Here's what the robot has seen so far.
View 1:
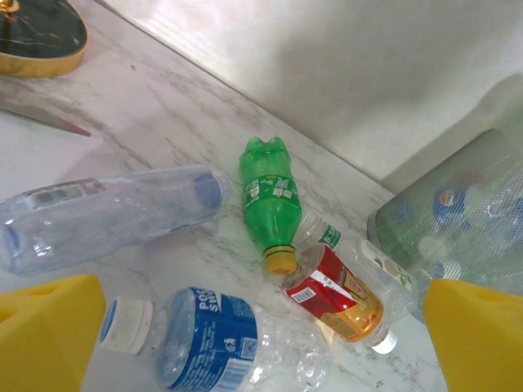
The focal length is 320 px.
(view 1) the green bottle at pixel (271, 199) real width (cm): 5.7
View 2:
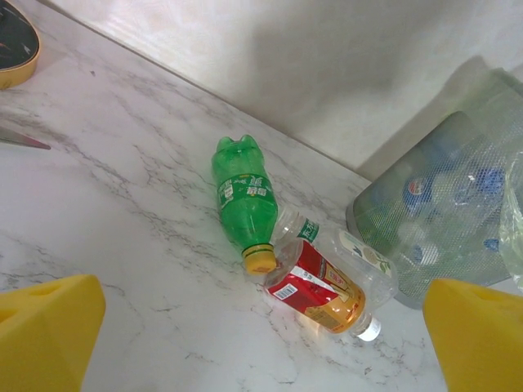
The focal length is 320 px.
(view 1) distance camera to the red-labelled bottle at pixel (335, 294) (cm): 30.2
